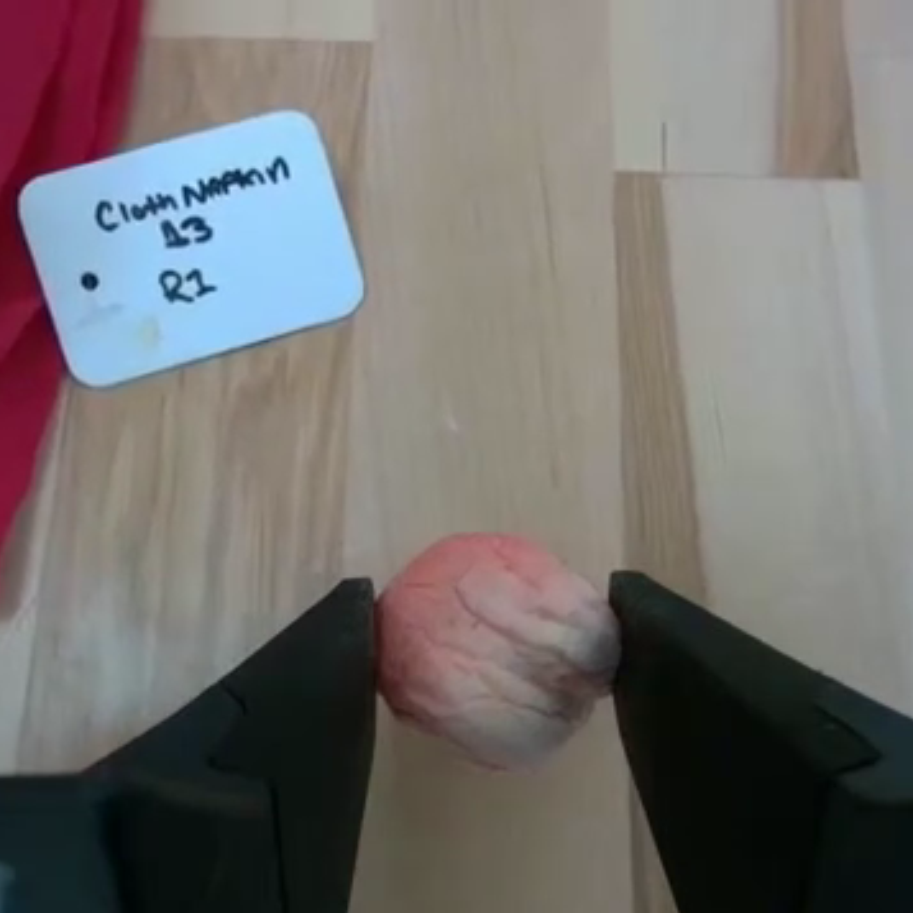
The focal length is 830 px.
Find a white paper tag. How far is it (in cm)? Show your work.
Location: (190, 239)
Edge pixels: (44, 290), (338, 204)
Apparent span = sqrt((338 - 44)^2 + (290 - 204)^2) = 306 px
Real span ≈ 5.0 cm
Distance from the camera = focal length * real span / apparent span = 830 * 5.0 / 306 = 13.6 cm
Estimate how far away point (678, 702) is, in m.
0.082
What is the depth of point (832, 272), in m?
0.142
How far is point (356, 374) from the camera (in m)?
0.137
